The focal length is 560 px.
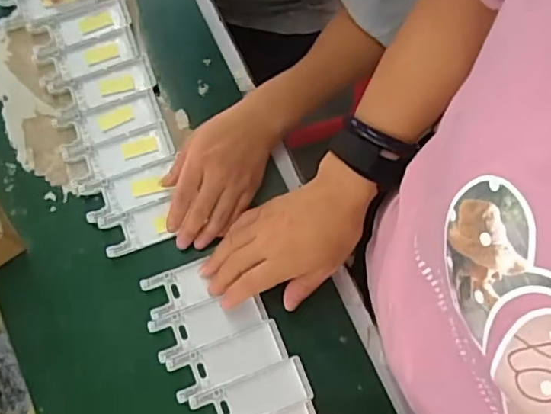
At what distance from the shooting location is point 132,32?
0.597m

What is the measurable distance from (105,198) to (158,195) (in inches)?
2.03

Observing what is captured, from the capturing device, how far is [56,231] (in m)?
0.544

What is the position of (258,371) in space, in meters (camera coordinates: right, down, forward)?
(-0.015, 0.151, 0.509)

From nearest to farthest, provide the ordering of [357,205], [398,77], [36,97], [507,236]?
1. [507,236]
2. [398,77]
3. [357,205]
4. [36,97]

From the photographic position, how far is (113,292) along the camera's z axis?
525 mm

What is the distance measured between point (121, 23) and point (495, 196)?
50.9 centimetres

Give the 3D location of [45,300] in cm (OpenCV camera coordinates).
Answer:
(-21.9, 8.9, 52.6)

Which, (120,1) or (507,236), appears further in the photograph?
(120,1)

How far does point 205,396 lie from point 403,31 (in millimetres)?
350

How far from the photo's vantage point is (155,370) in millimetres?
505

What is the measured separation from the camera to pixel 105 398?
1.638 ft

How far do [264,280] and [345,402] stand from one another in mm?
139

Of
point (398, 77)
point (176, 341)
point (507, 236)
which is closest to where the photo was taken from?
point (507, 236)

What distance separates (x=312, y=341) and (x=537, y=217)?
339mm

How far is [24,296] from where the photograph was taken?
0.528 meters

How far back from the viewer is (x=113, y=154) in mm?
564

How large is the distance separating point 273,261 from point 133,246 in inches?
5.85

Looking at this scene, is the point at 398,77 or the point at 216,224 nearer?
the point at 398,77

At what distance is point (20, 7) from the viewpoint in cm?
61.4

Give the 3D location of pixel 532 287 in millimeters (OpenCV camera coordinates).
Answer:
(98, 31, 214)

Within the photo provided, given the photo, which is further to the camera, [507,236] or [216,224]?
[216,224]

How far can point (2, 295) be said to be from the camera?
0.531 metres
